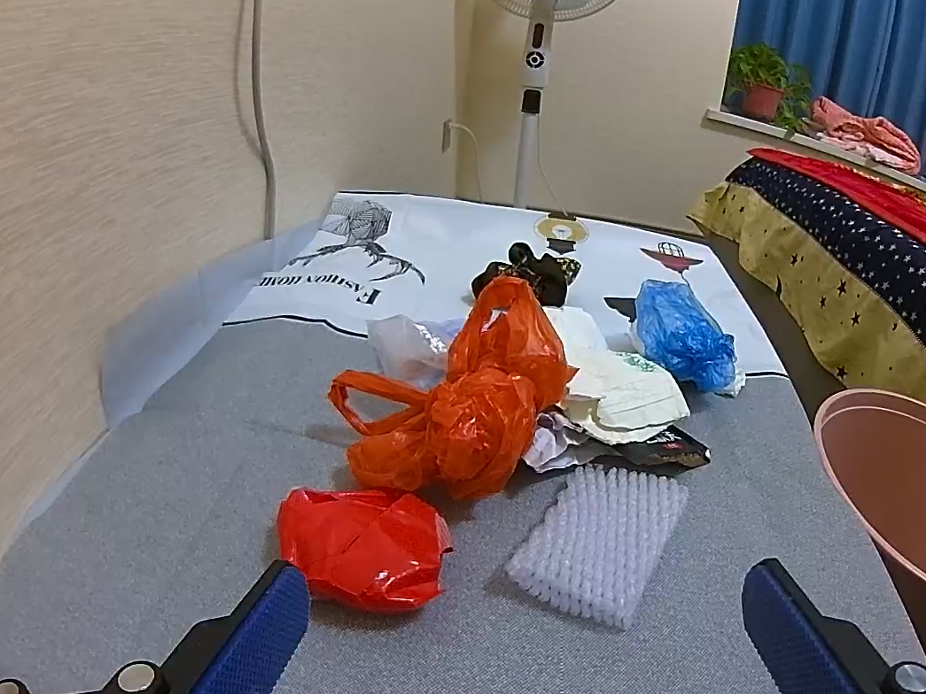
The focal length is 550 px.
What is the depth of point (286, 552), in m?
0.210
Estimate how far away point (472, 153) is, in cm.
157.2
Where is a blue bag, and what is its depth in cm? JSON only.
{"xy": [683, 338], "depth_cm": 37.2}
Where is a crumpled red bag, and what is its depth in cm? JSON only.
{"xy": [364, 546], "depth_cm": 21.3}
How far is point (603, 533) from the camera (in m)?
0.255
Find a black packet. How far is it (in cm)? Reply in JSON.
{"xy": [665, 455], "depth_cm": 30.6}
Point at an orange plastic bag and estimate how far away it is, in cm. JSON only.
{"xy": [470, 400], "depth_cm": 24.8}
